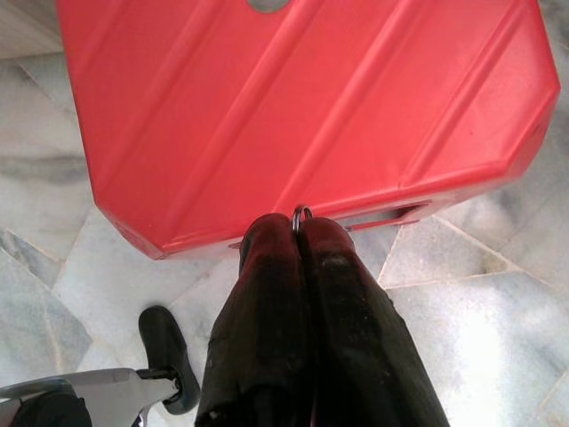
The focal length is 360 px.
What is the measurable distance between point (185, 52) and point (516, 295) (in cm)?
62.8

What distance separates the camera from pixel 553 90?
17.9 cm

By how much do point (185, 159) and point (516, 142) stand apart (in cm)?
17.6

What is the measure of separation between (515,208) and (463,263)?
0.123 m

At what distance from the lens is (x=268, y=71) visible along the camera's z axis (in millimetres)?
198

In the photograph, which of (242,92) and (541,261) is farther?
(541,261)

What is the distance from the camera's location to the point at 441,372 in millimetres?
599

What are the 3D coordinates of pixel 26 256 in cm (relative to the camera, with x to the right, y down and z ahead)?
(-50.5, 9.7, 71.0)

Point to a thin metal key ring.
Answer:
(301, 212)

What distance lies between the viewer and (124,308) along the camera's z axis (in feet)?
2.207

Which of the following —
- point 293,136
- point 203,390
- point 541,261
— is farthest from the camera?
point 541,261

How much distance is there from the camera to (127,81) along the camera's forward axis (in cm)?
21.0

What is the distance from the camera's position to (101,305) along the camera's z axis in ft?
2.232

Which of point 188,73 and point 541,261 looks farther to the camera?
point 541,261

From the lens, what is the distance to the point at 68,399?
35.0cm

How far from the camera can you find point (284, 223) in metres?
0.099

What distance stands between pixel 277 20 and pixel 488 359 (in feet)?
2.073

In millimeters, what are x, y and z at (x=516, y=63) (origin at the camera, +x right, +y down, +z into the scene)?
(120, -74, 182)
